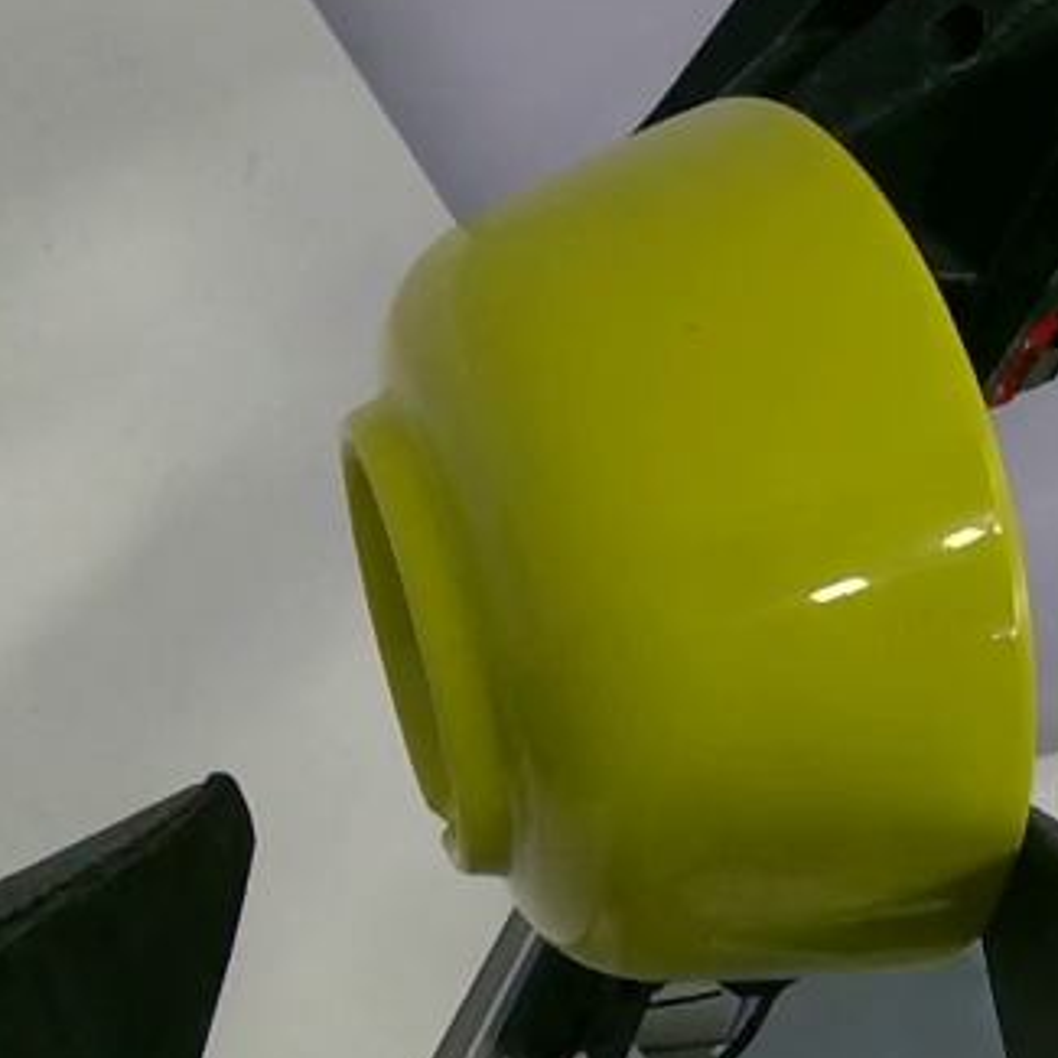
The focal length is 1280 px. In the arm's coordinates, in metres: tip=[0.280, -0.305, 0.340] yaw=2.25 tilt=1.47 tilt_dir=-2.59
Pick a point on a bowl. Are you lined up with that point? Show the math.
Bowl: pixel (682, 506)
Going straight down, the gripper lands at: (608, 820)
Error right in the image ≈ -0.026 m, ignoring height (the point only appears right of the landing spot because of the viewpoint)
Error up in the image ≈ 0.015 m
Image right, in the arm's axes = (cos(yaw), sin(yaw)) = (cos(2.25), sin(2.25)) = (-0.628, 0.778)
Image up, in the arm's axes = (-sin(yaw), cos(yaw)) = (-0.778, -0.628)
Move = error right × image right + error up × image up = -0.026 × (-0.628, 0.778) + 0.015 × (-0.778, -0.628) = (0.005, -0.030) m
New position = tip + move = (0.280, -0.305) + (0.005, -0.030) = (0.285, -0.335) m
Distance to move = √(0.005² + (-0.030)²) = 0.030 m
Lined up (within 0.02 m)? 0.030 ≥ 0.02, so no
